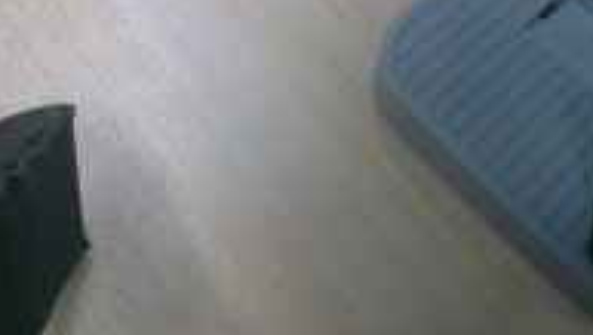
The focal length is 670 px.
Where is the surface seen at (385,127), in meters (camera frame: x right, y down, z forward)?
(0.016, -0.007, 0.120)

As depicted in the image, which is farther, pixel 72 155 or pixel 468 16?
pixel 468 16

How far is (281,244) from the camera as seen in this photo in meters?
0.108

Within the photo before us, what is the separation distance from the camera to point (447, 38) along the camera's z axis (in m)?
0.112

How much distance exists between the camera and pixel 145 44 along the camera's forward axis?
0.120 meters

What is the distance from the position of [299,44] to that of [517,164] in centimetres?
4.5

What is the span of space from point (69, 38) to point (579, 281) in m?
0.094

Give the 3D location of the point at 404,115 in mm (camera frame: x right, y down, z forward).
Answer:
(18, -9, 112)

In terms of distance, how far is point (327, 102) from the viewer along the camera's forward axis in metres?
0.120

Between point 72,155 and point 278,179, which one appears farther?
point 278,179

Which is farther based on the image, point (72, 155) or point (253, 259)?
point (253, 259)

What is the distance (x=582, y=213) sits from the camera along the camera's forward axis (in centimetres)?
10.6

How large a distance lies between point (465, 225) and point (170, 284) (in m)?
0.050

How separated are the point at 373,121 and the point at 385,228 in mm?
20

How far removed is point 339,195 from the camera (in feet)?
0.372

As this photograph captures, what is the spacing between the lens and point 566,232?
0.106 metres

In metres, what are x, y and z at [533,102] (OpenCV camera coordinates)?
(0.039, -0.011, 0.110)

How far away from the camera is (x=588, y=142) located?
4.31 inches

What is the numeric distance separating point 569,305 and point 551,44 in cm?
4.3

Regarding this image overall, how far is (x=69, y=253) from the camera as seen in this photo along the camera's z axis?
9.2 cm

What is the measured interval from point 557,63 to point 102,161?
0.078 metres
